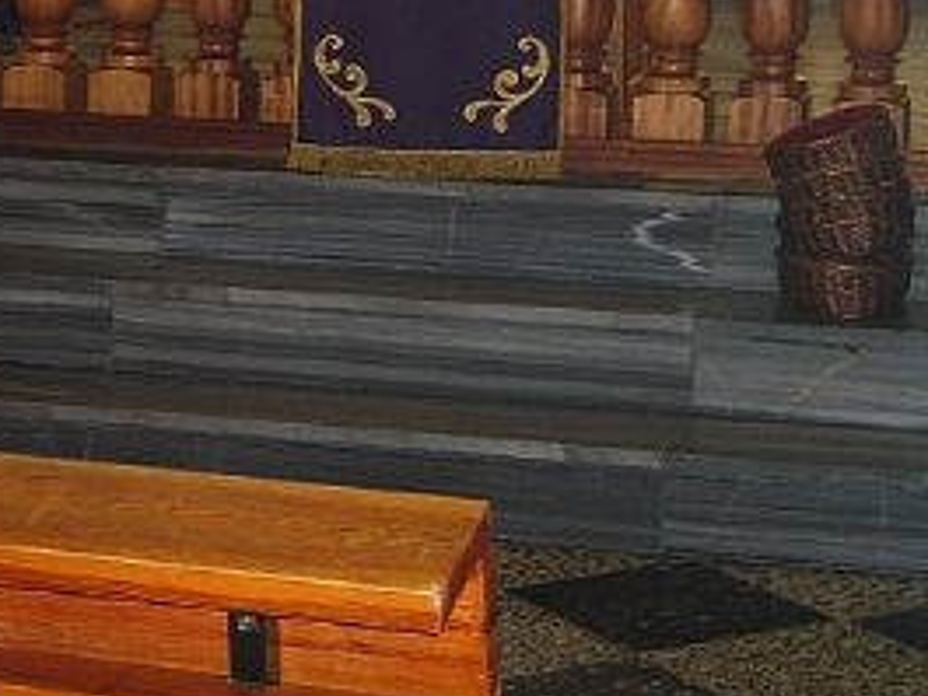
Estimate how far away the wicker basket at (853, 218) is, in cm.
480.9
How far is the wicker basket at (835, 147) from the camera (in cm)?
480.1
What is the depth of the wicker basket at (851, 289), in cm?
480.5
